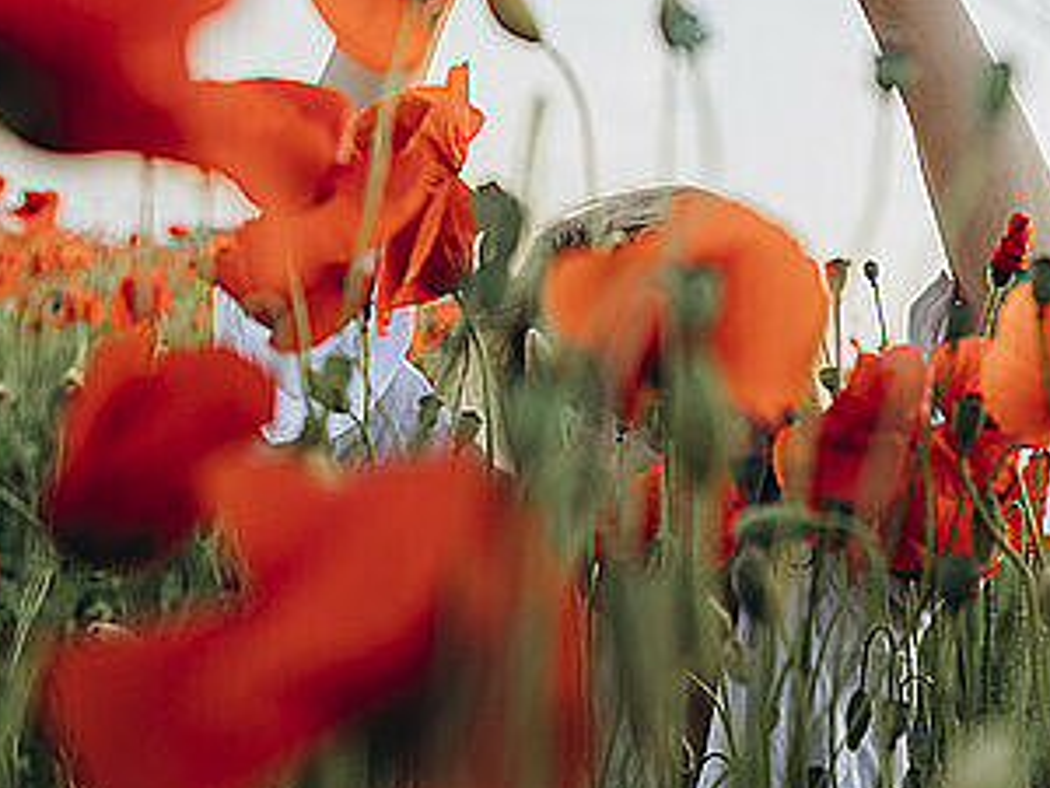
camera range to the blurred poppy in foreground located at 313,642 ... 35.9 centimeters
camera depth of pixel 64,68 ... 42.0 centimeters
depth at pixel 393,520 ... 35.6 centimeters
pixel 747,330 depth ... 47.3 centimeters
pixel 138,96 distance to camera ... 42.2 centimeters
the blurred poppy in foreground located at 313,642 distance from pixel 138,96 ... 10.5 centimeters
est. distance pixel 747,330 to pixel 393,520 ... 12.9 centimeters
